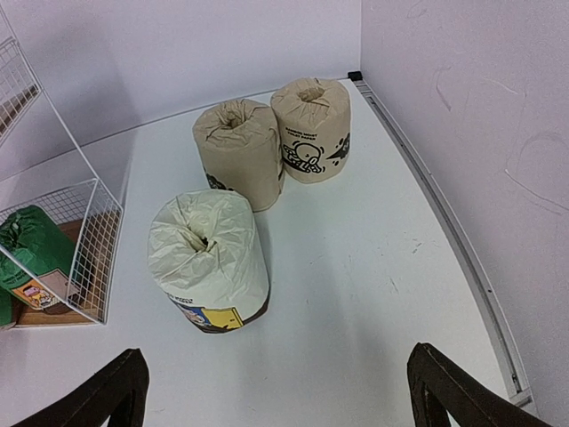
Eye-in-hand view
Q1. The white roll at [206, 261] — left of the gripper or not? True or false?
A1. True

Q2. Along the approach axis only, how far from the fingertips to the white roll at [206, 261]? Measure in cm. Number only.
A2. 14.6

